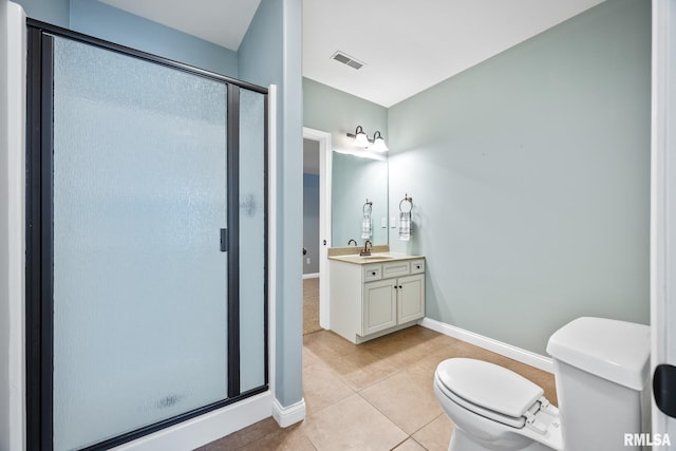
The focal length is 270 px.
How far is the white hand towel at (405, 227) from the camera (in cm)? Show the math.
Opposite edges: (405, 211), (404, 240)
Actual span ≈ 33.7 cm
Span in the image = √((405 − 404)² + (240 − 211)²) = 29 px
Depth = focal length × actual span / span in the image = 270 × 33.7 / 29 = 313.8 cm
